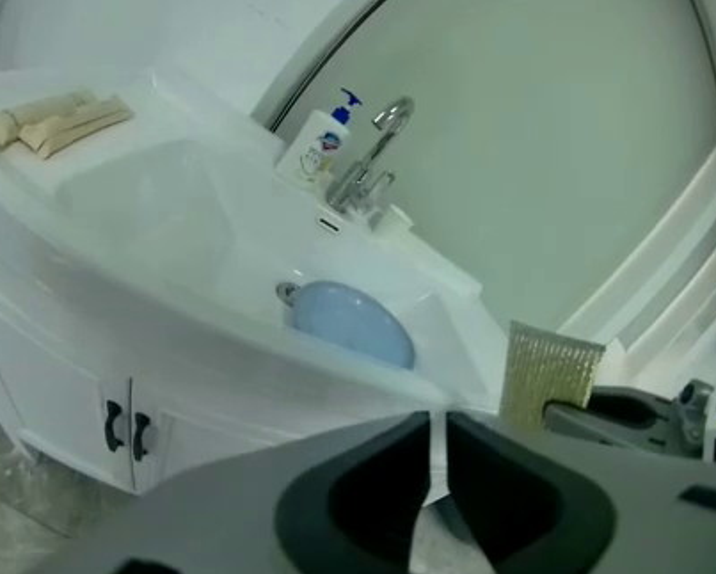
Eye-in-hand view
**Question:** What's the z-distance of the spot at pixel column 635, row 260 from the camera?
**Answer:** That's 89.9 cm.

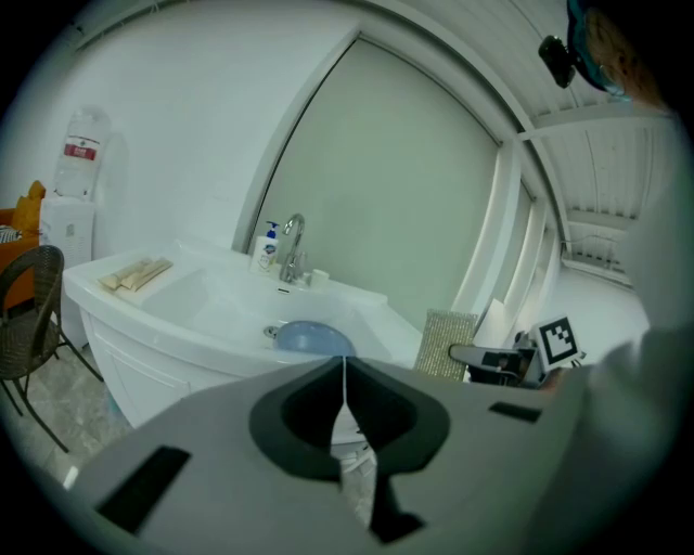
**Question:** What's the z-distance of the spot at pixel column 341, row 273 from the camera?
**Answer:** That's 90.1 cm.

